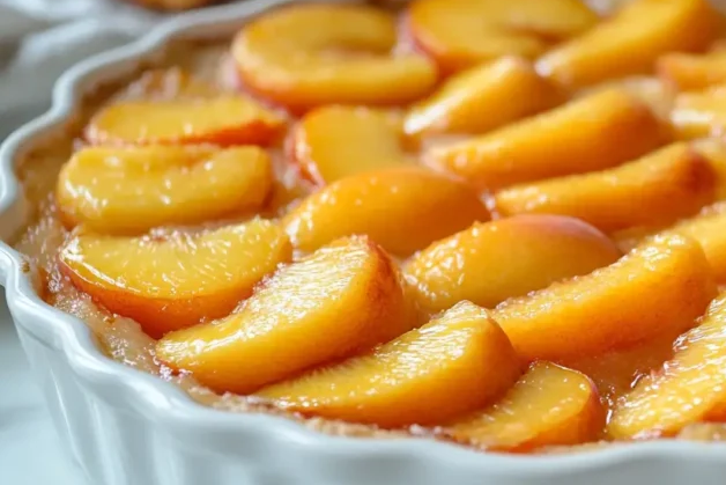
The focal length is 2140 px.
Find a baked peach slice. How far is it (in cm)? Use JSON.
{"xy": [412, 376], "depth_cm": 46.9}
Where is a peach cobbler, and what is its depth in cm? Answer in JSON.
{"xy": [579, 219], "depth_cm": 54.8}
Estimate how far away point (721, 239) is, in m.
0.528
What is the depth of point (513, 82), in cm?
60.3
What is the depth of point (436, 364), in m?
0.472
